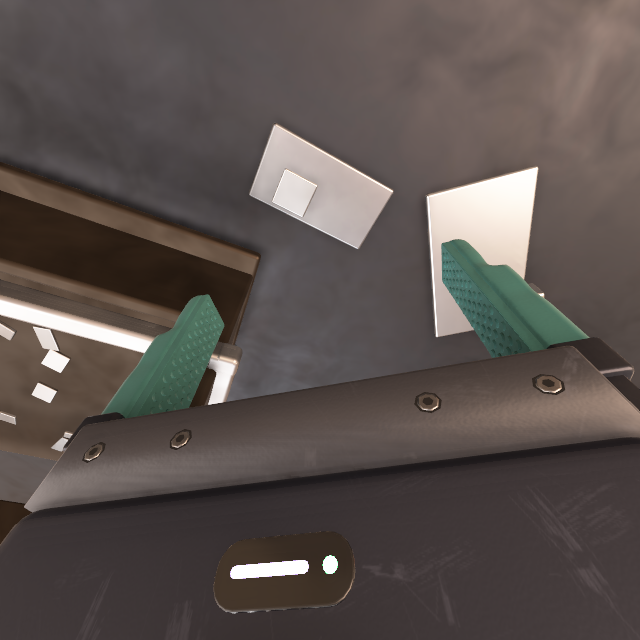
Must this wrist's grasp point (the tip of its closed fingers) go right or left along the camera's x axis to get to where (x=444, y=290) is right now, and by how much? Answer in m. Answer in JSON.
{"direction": "right", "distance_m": 0.124}

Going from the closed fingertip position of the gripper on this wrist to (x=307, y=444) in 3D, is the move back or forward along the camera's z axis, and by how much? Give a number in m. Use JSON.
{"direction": "back", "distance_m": 0.095}

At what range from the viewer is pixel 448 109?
0.23 meters

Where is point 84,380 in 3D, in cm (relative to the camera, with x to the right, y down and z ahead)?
(-29.0, 7.5, 38.6)

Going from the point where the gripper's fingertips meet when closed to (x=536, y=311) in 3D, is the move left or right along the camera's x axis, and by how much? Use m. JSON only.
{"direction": "right", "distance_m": 0.059}

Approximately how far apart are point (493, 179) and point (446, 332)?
15.8 centimetres

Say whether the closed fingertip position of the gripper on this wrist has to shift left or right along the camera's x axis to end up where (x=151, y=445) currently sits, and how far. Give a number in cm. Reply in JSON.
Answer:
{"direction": "left", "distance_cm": 3.7}

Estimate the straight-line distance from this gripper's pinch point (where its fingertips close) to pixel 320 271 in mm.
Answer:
164

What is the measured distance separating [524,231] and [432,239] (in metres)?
0.08

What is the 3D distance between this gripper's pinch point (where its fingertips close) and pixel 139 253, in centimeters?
15.5

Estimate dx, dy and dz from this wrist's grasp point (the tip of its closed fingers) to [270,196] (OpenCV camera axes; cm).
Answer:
(-4.4, -8.9, 11.4)

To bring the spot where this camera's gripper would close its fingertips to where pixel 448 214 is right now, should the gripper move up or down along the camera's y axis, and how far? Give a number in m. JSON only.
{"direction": "up", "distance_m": 0.076}

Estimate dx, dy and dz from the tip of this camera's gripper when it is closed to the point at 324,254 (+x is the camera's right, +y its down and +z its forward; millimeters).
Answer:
(3, -47, 150)

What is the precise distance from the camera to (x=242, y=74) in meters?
0.22

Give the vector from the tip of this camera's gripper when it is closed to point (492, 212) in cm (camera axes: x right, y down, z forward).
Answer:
(14.8, -7.8, 12.0)

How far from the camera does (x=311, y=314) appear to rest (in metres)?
0.34

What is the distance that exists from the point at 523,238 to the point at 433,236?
8.2 centimetres

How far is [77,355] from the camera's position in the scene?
362 mm

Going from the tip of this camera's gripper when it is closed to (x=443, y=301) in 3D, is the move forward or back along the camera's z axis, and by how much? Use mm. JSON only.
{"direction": "forward", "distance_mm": 173}

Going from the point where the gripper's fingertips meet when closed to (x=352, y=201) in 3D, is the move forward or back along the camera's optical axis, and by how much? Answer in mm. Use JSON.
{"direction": "forward", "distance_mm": 116}
